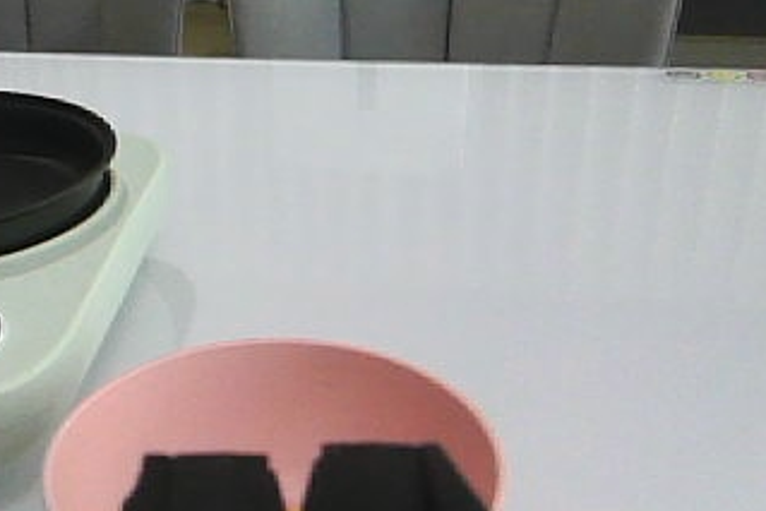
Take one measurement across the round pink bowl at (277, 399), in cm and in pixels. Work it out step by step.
Real size ≈ 13.0 cm
Opposite edges: (43, 477), (469, 404)
Size in pixels = sqrt((469 - 43)^2 + (477 - 404)^2) = 432 px
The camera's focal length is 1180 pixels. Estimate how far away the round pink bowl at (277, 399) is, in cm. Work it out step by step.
Distance from the camera = focal length * real size / size in pixels = 1180 * 13.0 / 432 = 35.5 cm
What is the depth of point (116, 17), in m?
1.788
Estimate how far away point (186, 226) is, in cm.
62.7
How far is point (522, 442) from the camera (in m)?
0.444
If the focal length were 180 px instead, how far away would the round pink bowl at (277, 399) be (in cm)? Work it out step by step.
Distance from the camera = focal length * real size / size in pixels = 180 * 13.0 / 432 = 5.4 cm
